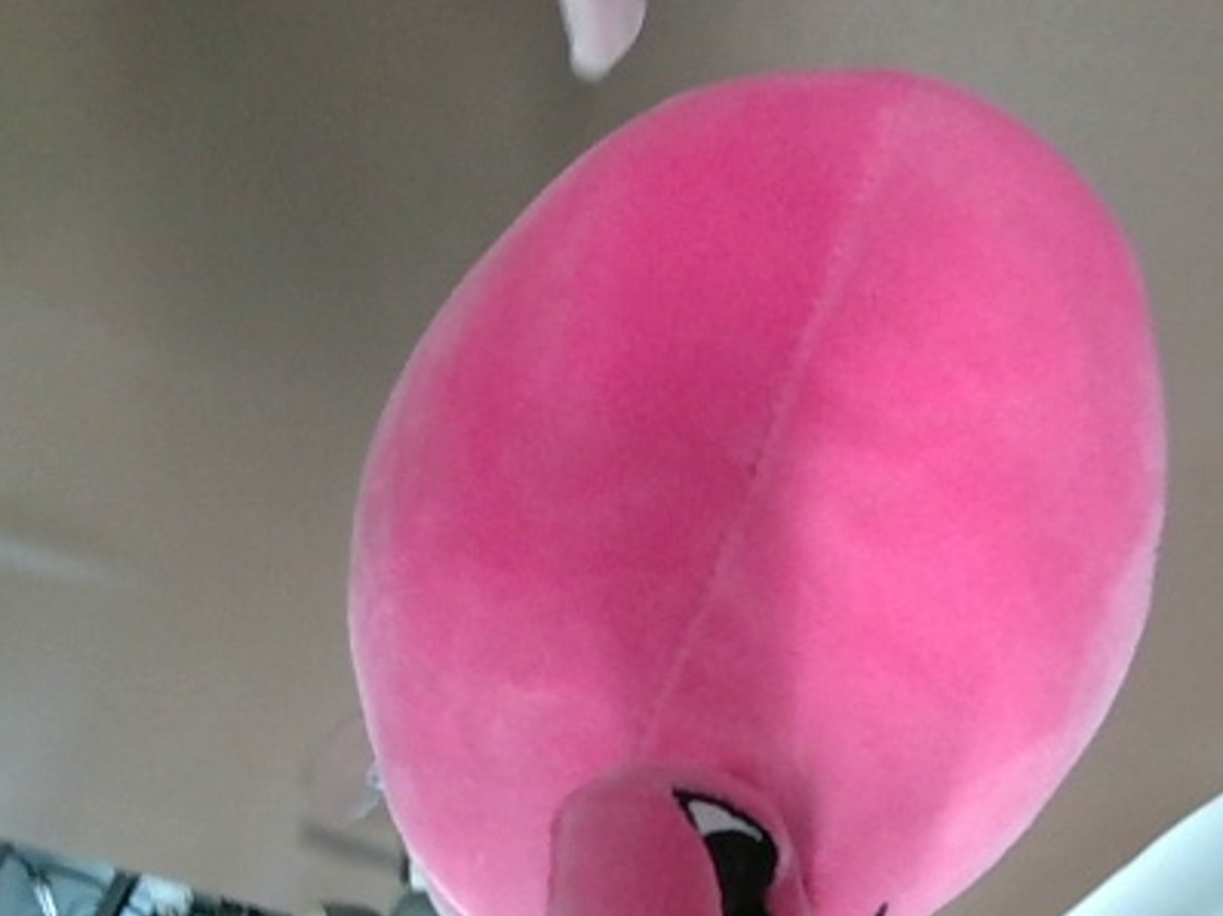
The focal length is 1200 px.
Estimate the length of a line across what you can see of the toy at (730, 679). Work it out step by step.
Actual span ≈ 12.1 cm
Opposite edges: (377, 434), (993, 862)
Span in the image = √((993 − 377)² + (862 − 434)²) = 750 px
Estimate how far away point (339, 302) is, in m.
0.609
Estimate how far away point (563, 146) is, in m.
0.530
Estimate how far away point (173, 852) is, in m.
1.152
